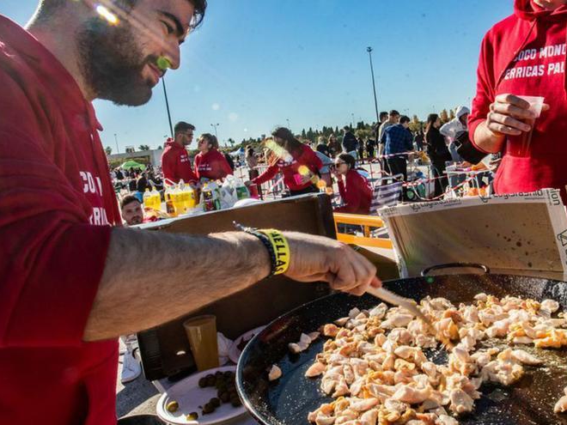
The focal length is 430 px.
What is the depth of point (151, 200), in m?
4.746
